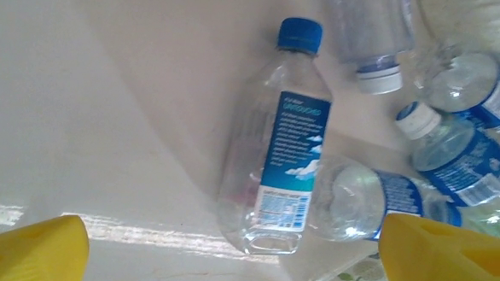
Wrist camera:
Looking at the picture, is the small bottle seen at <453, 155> down or up from the blue cap seen at <299, 34>? Just say which.
down

With the gripper camera fixed, should the small bottle be shifted right or left to centre it horizontally?
left

Which way across the photo must the small bottle be dragged so that it reaches the blue cap seen at <299, 34>? Answer right or left.
left

Is 3 inches of forward travel enough to carry the fingertips beyond the point where they line up with the blue cap seen at <299, 34>?
no

